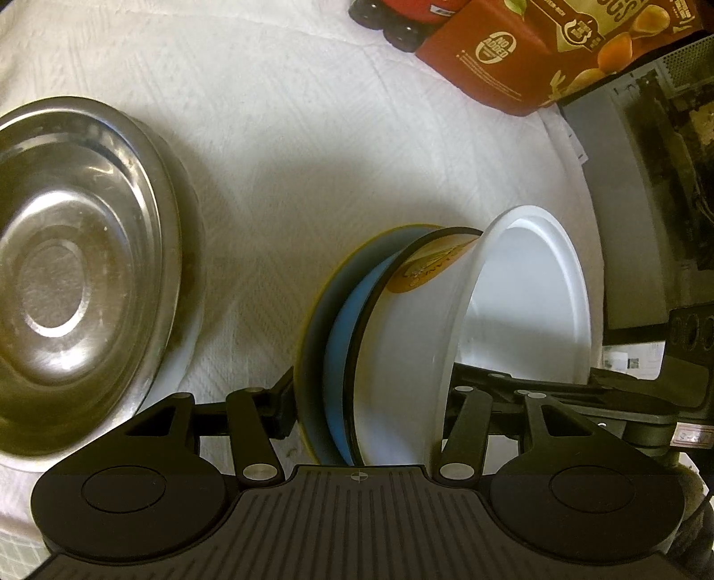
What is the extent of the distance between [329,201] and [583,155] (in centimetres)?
36.7

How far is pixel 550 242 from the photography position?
13.9 centimetres

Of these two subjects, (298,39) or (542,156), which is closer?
(298,39)

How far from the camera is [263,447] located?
0.069 m

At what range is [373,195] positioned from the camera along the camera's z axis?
23.6cm

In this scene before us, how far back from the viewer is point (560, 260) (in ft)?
0.471

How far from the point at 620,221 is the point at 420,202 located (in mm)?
276

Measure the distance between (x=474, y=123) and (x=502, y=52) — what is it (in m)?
0.087

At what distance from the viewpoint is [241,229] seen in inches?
7.52

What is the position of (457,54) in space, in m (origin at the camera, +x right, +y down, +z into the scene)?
(0.104, -0.242, 0.264)

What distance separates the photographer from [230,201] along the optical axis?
18.9 cm

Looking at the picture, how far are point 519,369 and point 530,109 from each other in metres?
0.334

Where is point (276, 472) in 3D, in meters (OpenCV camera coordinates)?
(-0.016, 0.037, 0.061)

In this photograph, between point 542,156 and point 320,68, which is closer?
point 320,68

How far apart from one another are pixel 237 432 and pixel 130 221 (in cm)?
12.4

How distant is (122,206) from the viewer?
0.134 m

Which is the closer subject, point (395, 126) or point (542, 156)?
point (395, 126)

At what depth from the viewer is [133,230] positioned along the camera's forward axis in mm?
137

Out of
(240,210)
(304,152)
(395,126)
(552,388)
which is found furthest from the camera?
(395,126)

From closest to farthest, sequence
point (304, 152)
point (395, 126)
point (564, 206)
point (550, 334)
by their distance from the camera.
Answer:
point (550, 334) → point (304, 152) → point (395, 126) → point (564, 206)

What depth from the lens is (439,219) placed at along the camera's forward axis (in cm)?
26.1

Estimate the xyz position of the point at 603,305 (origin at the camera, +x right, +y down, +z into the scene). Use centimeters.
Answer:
(30.0, 1.4, 32.2)

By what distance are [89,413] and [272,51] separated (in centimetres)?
28.1
